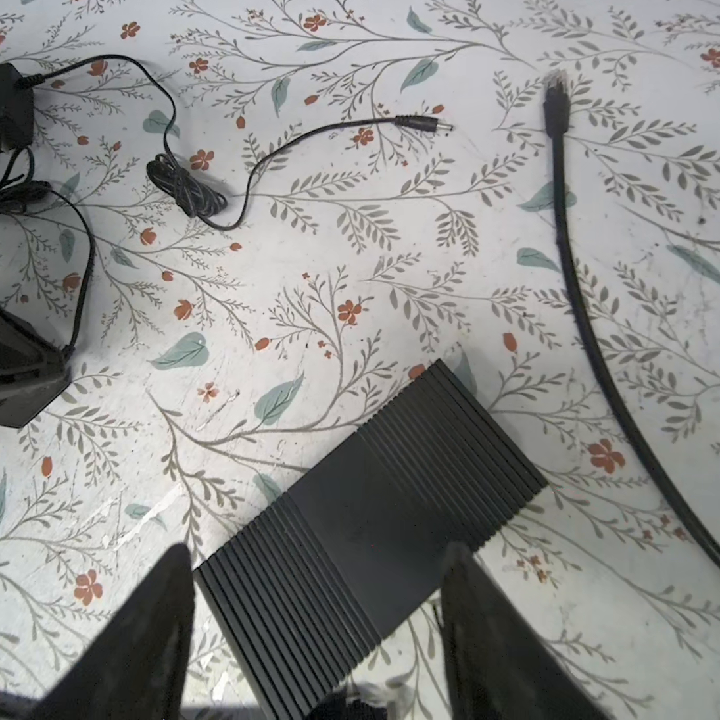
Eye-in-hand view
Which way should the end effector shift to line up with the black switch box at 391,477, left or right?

right

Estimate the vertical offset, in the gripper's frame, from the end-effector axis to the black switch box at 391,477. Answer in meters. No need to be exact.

down 0.06

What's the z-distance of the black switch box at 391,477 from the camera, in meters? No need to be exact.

0.19

